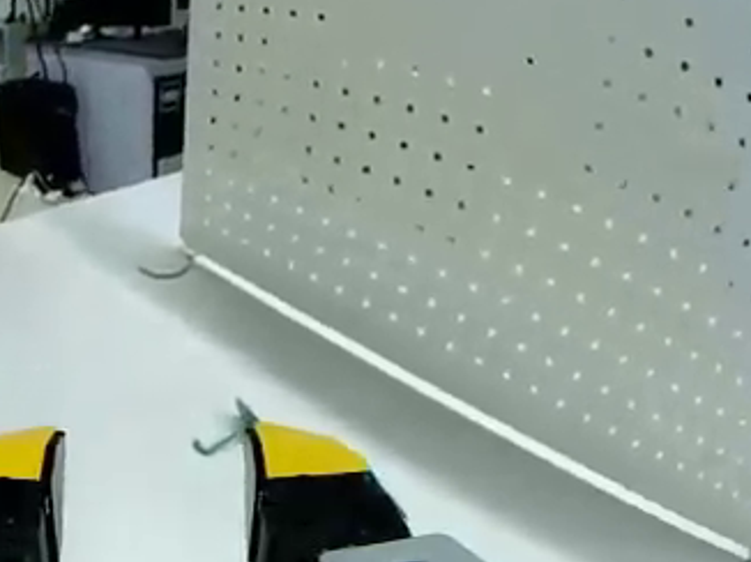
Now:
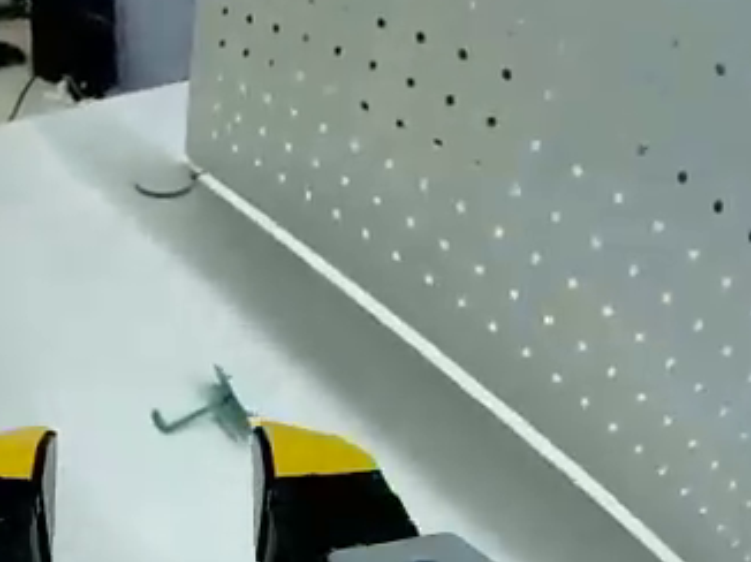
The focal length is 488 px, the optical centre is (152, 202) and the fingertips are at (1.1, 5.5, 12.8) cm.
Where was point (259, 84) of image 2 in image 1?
[244, 178]
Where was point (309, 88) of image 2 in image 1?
[286, 180]
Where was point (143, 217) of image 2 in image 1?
[151, 295]
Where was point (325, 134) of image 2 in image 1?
[302, 215]
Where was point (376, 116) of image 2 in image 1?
[345, 198]
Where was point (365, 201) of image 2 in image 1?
[344, 268]
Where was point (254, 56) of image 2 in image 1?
[240, 156]
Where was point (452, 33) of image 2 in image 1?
[412, 128]
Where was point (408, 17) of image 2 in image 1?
[371, 119]
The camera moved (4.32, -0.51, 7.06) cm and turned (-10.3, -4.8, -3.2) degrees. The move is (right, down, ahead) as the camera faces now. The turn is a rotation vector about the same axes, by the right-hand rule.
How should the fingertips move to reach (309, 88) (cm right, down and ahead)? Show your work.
In image 1: (286, 180)
Lens distortion: too large to triangulate
Depth: about 29.5 cm
Right of the camera: about 10.0 cm
Down from the camera: about -7.3 cm
From the fingertips = (right, down, depth) - fingertips = (10.0, -7.3, 29.5) - (1.1, 5.5, 12.8) = (8.9, -12.8, 16.7) cm
Would closing now pinch that exact spot? no
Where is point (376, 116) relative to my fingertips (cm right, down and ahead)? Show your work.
In image 1: (345, 198)
Lens distortion: too large to triangulate
Depth: about 25.8 cm
Right of the camera: about 12.9 cm
Down from the camera: about -5.0 cm
From the fingertips = (right, down, depth) - fingertips = (12.9, -5.0, 25.8) - (1.1, 5.5, 12.8) = (11.8, -10.5, 13.0) cm
Would closing now pinch that exact spot? no
